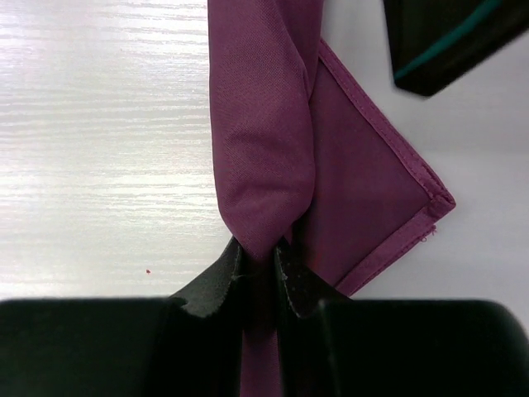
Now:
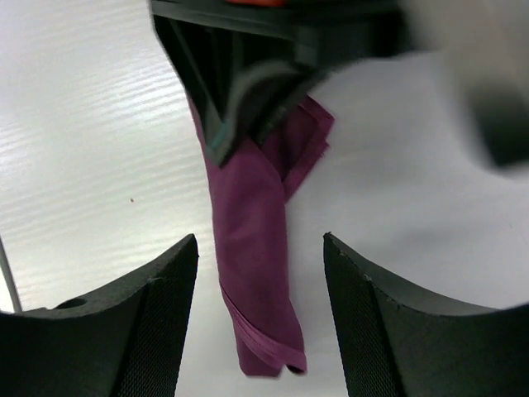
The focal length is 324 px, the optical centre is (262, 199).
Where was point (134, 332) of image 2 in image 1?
on the gripper
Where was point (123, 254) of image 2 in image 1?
hidden
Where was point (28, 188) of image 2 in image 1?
[23, 224]
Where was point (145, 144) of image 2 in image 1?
[179, 213]
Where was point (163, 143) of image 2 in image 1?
[202, 218]
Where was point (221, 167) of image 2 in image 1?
moved
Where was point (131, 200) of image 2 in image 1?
[147, 271]
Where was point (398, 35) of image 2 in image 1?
moved
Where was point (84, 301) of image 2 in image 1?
on the gripper
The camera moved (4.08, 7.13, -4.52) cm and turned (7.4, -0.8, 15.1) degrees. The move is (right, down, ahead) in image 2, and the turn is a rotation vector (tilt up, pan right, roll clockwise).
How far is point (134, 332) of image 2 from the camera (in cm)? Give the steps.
In image 1: it moves with the camera, so can't triangulate
Estimated depth ≈ 7.9 cm
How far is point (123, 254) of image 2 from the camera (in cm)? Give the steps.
In image 1: hidden, so can't triangulate
Estimated depth ≈ 20.7 cm
